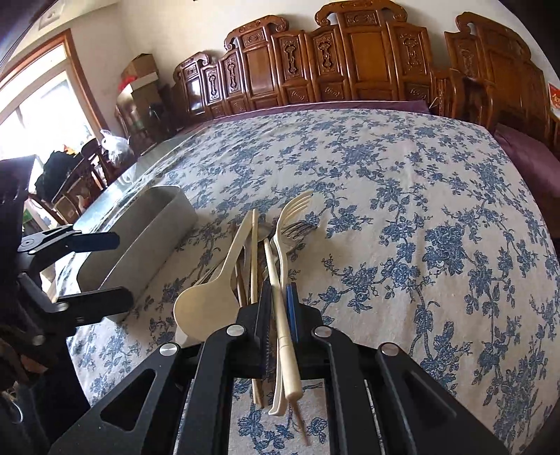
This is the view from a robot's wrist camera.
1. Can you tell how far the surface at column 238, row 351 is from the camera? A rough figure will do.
0.07 metres
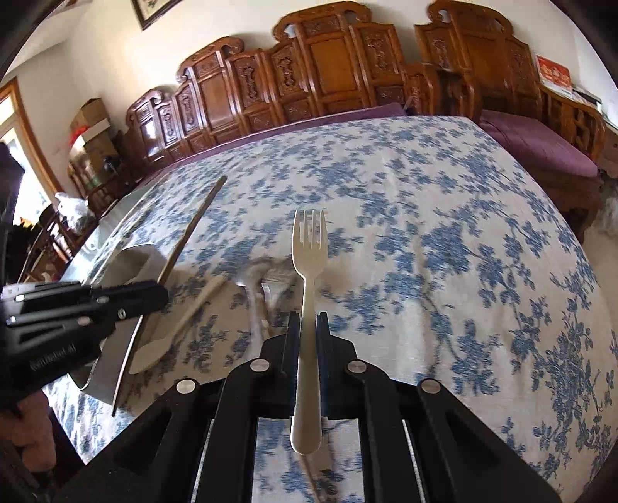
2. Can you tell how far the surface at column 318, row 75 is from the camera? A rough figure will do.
0.93 metres
